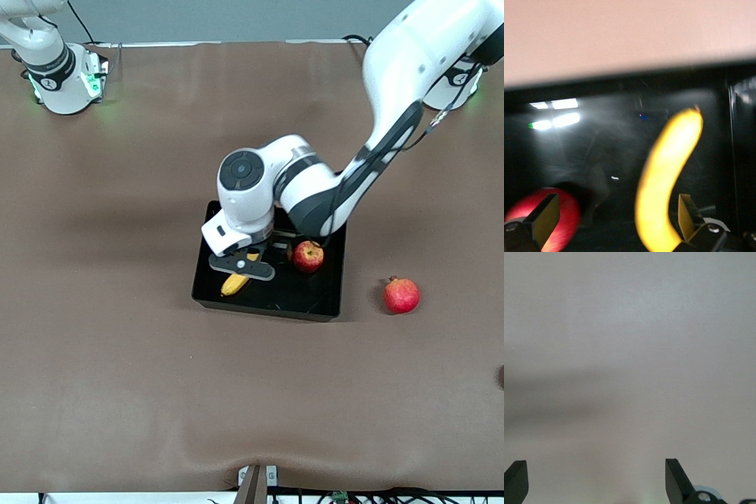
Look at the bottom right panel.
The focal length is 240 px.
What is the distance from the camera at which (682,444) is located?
2.249ft

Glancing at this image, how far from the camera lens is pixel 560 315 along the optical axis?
1.944 ft

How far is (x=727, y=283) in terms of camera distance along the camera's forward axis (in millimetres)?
603

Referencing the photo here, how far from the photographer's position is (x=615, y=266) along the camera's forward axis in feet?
1.894

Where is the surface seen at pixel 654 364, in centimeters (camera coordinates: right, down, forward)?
(6.5, -3.6, 63.4)

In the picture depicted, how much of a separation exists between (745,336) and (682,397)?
22.5 cm

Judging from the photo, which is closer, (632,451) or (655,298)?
(655,298)

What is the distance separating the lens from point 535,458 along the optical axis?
66.9 cm

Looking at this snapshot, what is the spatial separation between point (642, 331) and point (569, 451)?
39.7 cm

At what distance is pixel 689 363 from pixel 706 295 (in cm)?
17.6

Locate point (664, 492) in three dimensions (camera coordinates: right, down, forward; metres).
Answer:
(0.103, 0.348, 0.715)

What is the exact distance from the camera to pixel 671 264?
0.586 meters

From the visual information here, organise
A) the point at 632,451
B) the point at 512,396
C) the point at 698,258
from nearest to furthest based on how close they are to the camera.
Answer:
1. the point at 698,258
2. the point at 512,396
3. the point at 632,451

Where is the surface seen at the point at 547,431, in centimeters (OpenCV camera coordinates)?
(-23.7, 15.4, 65.4)

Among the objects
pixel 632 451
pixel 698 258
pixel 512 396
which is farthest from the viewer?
pixel 632 451

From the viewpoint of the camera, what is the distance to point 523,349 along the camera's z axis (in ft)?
1.979

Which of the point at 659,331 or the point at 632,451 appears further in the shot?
the point at 632,451

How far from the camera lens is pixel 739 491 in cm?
72.7

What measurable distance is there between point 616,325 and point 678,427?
33.3cm

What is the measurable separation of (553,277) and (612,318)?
17.8 centimetres

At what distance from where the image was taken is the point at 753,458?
70.7 centimetres

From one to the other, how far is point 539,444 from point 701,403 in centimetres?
47.6

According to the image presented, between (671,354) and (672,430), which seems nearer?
(671,354)
